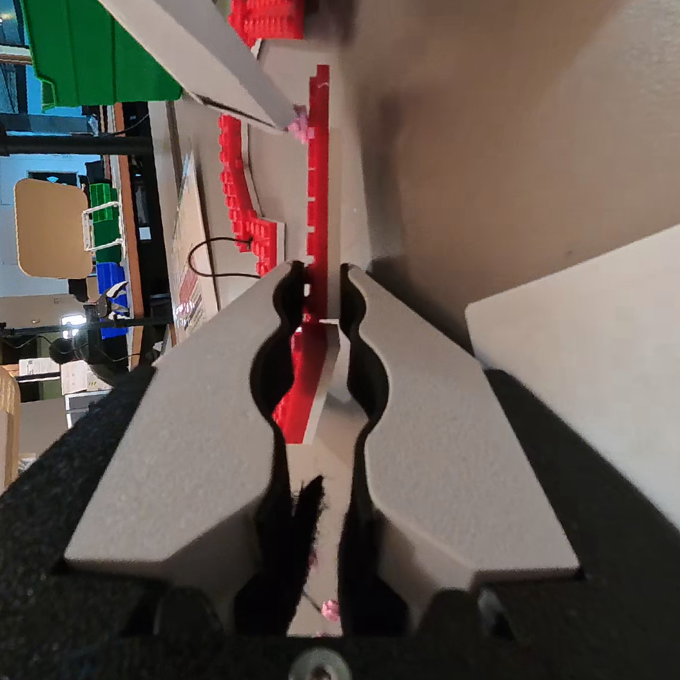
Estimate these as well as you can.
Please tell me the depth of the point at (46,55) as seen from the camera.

33.2 cm

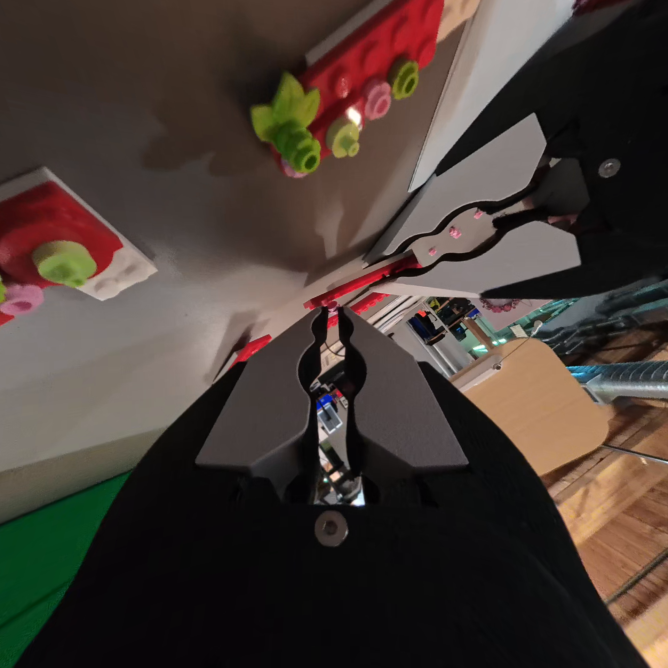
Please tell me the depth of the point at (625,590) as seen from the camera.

214.2 cm

